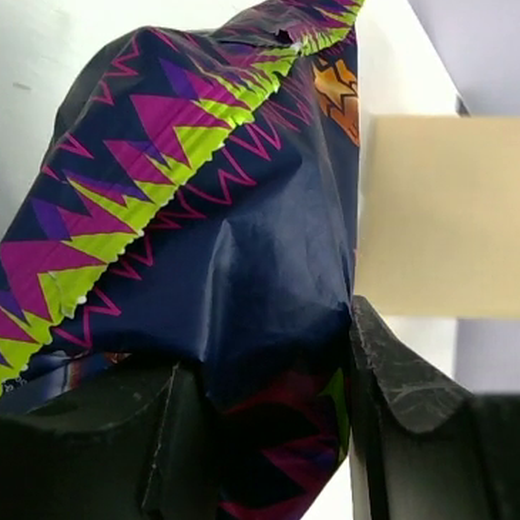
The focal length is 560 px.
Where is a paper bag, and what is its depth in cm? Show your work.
Location: (499, 217)
Endpoints: (504, 317), (510, 119)
Size in pixels = √((510 − 504)² + (317 − 119)²) = 198 px
Actual size ≈ 19.0 cm
Distance = focal length × actual size ÷ size in pixels = 560 × 19.0 ÷ 198 = 53.7 cm
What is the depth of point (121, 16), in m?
0.303
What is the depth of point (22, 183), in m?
0.255
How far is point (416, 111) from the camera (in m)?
0.757
